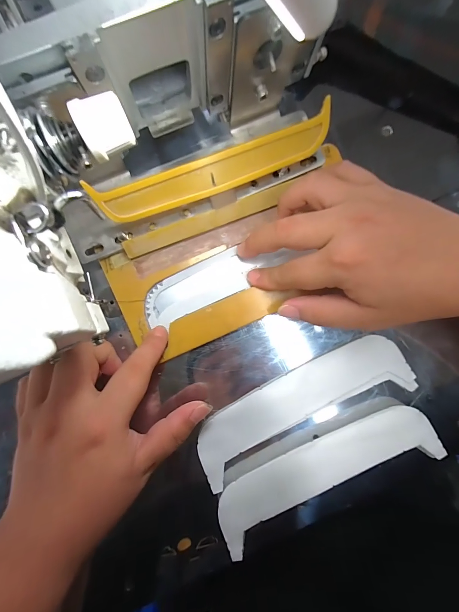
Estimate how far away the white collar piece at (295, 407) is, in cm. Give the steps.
Edge pixels: (199, 460), (402, 354)
Real span: about 19.9 cm
Span in the image = sqrt((402 - 199)^2 + (460 - 354)^2) = 229 px
Focal length: about 290 px
Depth = focal length * real span / span in the image = 290 * 19.9 / 229 = 25.2 cm
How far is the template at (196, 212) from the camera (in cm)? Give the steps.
Edge pixels: (82, 187), (331, 97)
Real span: about 21.1 cm
Span in the image = sqrt((331 - 82)^2 + (187 - 97)^2) = 265 px
Depth = focal length * real span / span in the image = 290 * 21.1 / 265 = 23.1 cm
